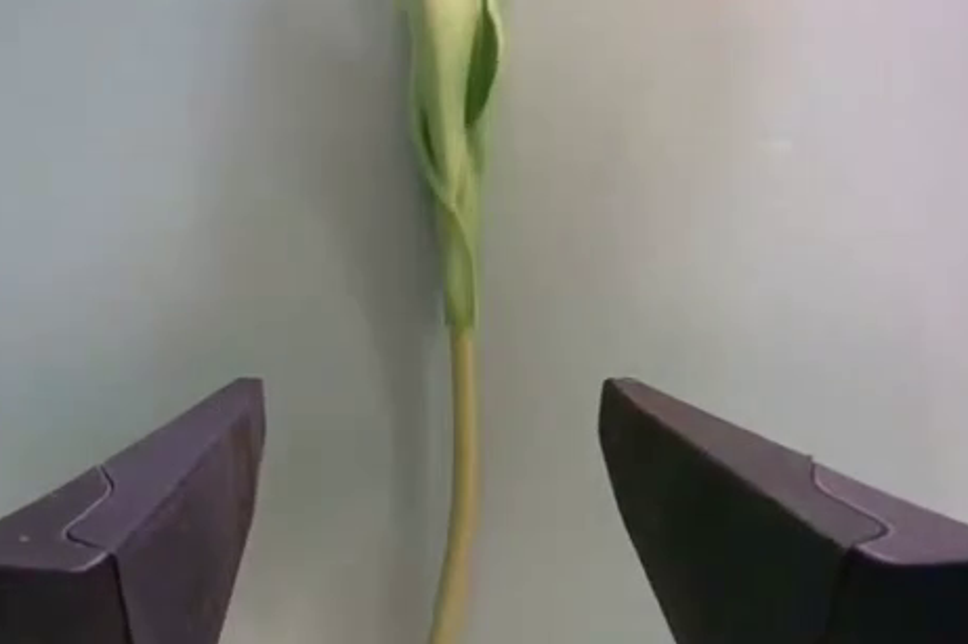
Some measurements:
Give the fingertip-relative position of the stem at (452, 594), gripper frame. -> right by 0.1 inches, then down by 1.9 inches, then forward by 0.4 inches
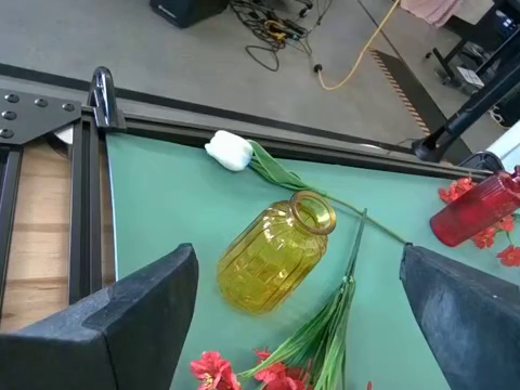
Give the fingertip-relative position of the red flower at (211, 368), gripper frame. -> left by 2.1 inches, then down by 5.6 inches, then forward by 3.7 inches
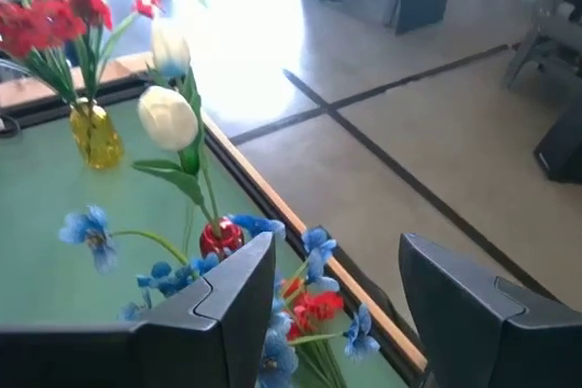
Give the fingertip-relative position of the stem at (318, 337), gripper frame. -> left by 0.2 inches, then down by 10.1 inches, then forward by 9.2 inches
